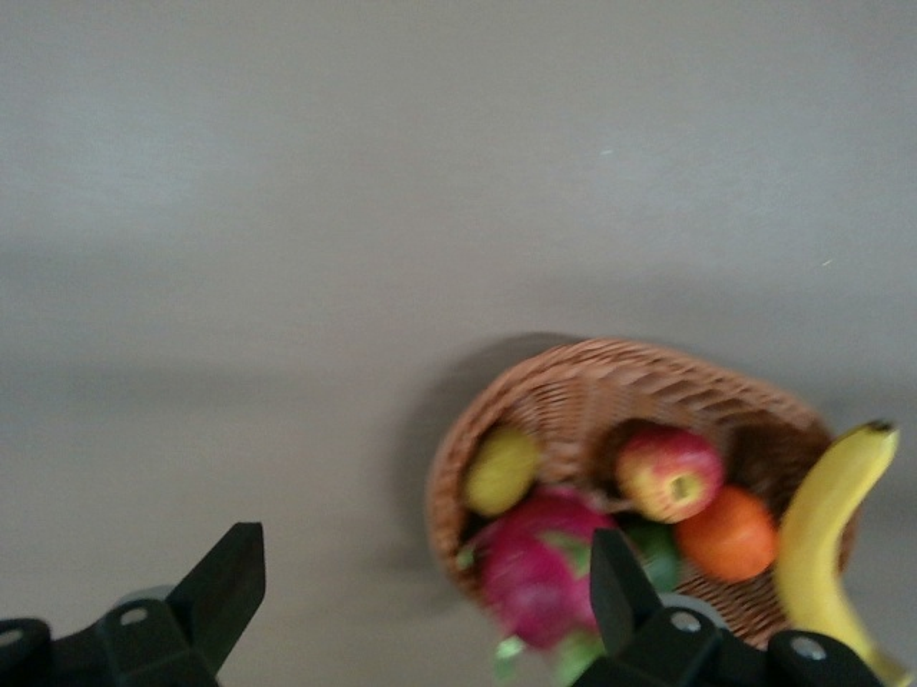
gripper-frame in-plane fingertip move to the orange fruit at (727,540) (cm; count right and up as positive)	(20.5, -10.0)
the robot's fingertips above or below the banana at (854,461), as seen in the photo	below
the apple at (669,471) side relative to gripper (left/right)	right
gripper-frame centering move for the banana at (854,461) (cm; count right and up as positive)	(28.5, -3.6)
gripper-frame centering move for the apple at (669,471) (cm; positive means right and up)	(15.9, -4.6)
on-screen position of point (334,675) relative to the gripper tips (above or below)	below
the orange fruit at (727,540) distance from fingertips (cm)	32.7
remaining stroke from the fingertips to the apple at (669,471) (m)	0.232
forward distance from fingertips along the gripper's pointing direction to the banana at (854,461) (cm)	22.1
